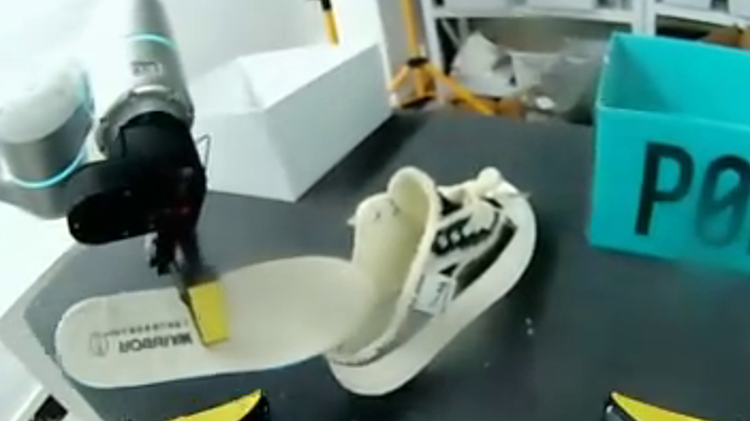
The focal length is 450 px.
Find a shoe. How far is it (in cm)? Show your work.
Location: (445, 253)
Edges: (359, 209), (466, 325)
Size in the image = √((466 - 359)² + (325 - 209)²) = 158 px
True size ≈ 13.6 cm
Depth = focal length · true size / size in the image = 450 · 13.6 / 158 = 38.7 cm
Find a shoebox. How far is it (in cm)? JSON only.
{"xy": [744, 161], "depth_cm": 32.3}
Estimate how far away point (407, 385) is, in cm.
35.5
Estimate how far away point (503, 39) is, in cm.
249.0
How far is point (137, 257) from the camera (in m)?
0.563
